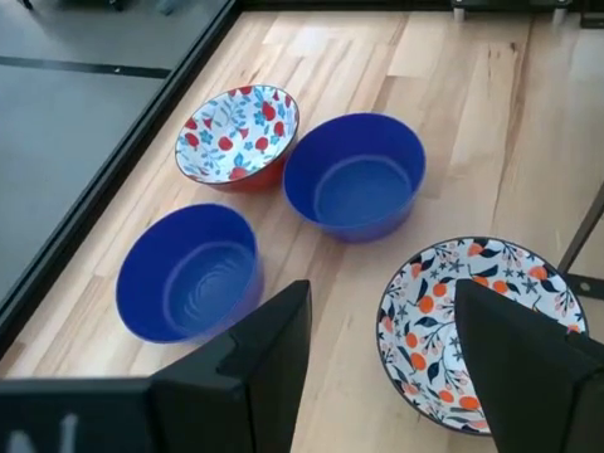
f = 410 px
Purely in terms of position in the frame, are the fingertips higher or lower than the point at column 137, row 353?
higher
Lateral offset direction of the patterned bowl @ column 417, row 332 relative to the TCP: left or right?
right
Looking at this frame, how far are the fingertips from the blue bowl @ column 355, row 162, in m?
about 0.294 m
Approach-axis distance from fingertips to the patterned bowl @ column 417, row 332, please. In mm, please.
about 145 mm
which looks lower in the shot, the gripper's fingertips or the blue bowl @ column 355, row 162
the gripper's fingertips
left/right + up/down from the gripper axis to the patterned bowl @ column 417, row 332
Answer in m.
right 0.036 m; down 0.108 m
